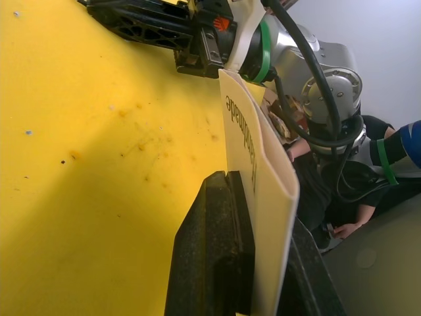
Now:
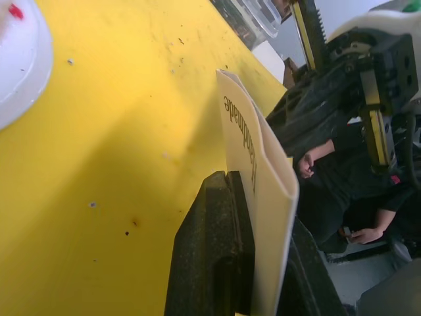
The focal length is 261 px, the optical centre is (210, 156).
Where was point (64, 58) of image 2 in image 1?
[14, 14]
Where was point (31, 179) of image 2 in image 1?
out of view
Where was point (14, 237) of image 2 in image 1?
out of view
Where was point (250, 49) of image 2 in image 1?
hidden
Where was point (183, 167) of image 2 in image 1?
[133, 124]
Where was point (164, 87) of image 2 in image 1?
[121, 56]
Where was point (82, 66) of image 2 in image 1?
[34, 25]
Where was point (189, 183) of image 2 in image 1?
[137, 137]
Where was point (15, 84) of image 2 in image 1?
out of view
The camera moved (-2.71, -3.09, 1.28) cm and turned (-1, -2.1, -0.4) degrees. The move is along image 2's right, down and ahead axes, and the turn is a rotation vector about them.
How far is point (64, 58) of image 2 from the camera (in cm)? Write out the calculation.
In image 1: (14, 14)
Lens distortion: small
With the camera's turn undone = (14, 14) rotated by (1, 2.1, 0.4) degrees = (28, 11)
Disparity in y = 11 - 58 = -47 px
Pixels from centre = 11 - 156 = -145 px
Depth = (focal length * move down - pixels from centre * move ahead) / disparity = (261 * (-3.09) - (-145) * 1.28) / (-47) = (-806.49 - (-185.6)) / (-47) = -620.89 / (-47) = 13.2 cm
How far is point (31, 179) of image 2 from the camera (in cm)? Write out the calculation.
In image 1: out of view, so can't triangulate
Depth by eye ~ 9.3 cm
